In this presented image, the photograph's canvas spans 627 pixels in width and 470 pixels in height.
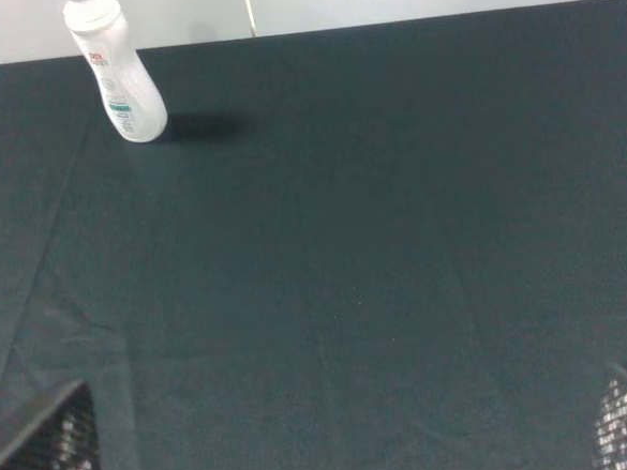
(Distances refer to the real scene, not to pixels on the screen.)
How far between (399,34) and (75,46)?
13.66 inches

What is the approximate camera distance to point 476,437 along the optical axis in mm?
380

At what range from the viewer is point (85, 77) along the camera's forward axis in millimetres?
683

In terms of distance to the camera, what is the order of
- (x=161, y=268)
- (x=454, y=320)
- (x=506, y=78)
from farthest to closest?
(x=506, y=78), (x=161, y=268), (x=454, y=320)

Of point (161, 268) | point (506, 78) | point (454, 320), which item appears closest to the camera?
point (454, 320)

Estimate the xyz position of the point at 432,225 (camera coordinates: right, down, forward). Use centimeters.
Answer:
(9.1, -0.7, 49.4)

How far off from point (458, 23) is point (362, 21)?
0.100 m

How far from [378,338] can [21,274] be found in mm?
280

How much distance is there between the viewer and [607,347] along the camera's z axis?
1.348 ft

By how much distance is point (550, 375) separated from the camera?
1.318 ft

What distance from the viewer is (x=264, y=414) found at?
1.321 ft

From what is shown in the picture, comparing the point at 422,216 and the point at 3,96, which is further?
the point at 3,96

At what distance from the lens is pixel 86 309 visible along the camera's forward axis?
472 mm

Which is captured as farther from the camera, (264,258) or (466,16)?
(466,16)

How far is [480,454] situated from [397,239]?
172 mm

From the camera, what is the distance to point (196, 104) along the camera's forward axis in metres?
0.631

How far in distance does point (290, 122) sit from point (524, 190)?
21.8 centimetres

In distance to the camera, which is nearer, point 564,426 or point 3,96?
point 564,426

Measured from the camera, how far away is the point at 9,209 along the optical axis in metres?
0.554

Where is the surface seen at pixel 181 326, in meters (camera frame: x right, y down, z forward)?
(-0.093, 0.064, 0.455)

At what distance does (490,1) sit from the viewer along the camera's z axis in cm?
68.6

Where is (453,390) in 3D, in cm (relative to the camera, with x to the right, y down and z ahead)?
(8.7, 9.6, 40.1)

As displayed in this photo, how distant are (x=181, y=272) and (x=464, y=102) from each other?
0.982 feet
